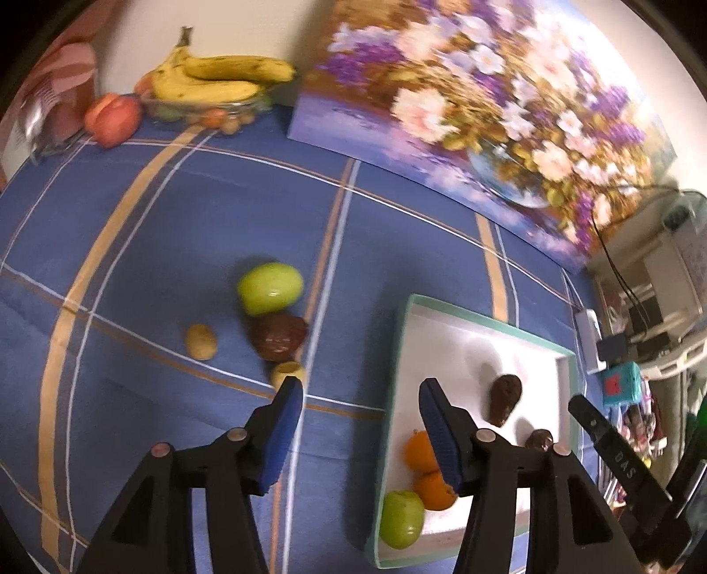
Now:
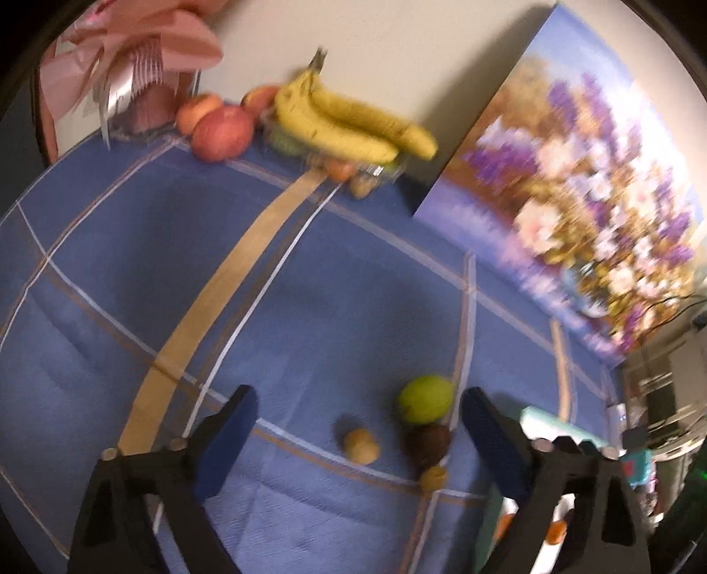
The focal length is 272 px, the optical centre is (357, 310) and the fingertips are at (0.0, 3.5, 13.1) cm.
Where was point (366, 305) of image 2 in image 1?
[221, 217]
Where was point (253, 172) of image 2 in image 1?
[142, 142]
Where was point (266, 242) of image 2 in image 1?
[141, 192]
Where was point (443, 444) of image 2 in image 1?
[296, 337]
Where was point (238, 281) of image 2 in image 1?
[118, 228]
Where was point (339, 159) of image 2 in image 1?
[209, 109]
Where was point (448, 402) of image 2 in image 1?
[300, 291]
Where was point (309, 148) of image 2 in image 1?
[184, 108]
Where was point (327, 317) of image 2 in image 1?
[182, 235]
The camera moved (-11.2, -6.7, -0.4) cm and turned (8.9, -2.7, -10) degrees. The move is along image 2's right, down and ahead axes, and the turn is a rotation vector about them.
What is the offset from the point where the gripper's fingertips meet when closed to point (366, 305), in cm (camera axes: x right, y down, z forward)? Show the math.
Match in image 1: (221, 217)
Lens distortion: too large to triangulate
Estimated depth: about 24.3 cm
Right of the camera = (x - centre x) * depth / focal length = (366 - 357) * 24.3 / 272 = 0.8 cm
Down from the camera = (y - centre y) * depth / focal length = (305 - 310) * 24.3 / 272 = -0.4 cm
From the fingertips = (right, down, depth) - fingertips = (0.8, -0.4, 24.3) - (0.0, 3.5, 13.1) = (0.8, -3.9, 11.2) cm
Would closing now pinch that exact spot? no
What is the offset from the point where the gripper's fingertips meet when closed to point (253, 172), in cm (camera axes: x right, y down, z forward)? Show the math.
Match in image 1: (142, 142)
Lens distortion: too large to triangulate
Estimated depth: about 27.0 cm
Right of the camera: about -12.1 cm
Down from the camera: about -16.0 cm
From the fingertips = (right, down, depth) - fingertips = (-12.1, -16.0, 27.0) - (0.0, 3.5, 13.1) = (-12.1, -19.5, 13.9) cm
Would closing now pinch that exact spot? no
